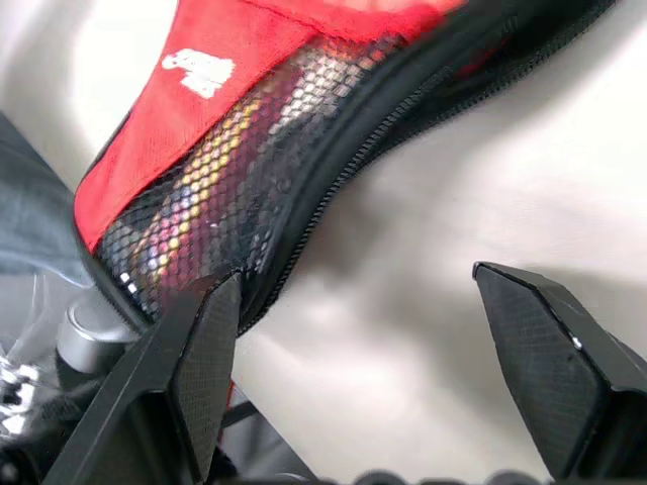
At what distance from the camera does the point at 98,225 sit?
0.477 feet

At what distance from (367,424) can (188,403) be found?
0.296ft

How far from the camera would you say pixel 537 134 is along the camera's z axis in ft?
0.39

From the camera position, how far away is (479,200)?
0.13 metres

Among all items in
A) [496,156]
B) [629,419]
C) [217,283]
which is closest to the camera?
[629,419]

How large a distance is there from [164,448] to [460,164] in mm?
114

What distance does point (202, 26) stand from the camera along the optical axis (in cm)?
15.1

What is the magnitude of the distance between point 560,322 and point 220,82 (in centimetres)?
12.4

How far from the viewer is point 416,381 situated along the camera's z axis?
131 millimetres

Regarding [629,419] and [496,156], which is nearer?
[629,419]

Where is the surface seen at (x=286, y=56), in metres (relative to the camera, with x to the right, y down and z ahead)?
(-0.011, -0.060, 0.129)

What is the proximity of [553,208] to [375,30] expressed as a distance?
74 mm

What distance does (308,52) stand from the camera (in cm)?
12.6

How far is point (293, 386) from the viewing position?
0.15 metres

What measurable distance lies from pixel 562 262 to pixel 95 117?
24.2 centimetres

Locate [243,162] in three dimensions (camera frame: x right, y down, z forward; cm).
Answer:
(-2.4, -2.5, 12.7)

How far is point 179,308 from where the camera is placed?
0.07 metres

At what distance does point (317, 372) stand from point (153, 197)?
0.09m

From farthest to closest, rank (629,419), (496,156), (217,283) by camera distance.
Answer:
(496,156) > (217,283) > (629,419)

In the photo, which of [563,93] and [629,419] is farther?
[563,93]

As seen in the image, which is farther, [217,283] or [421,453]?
[421,453]

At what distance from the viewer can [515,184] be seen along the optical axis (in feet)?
0.40

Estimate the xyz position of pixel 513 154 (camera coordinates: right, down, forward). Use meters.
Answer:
(0.060, -0.027, 0.123)
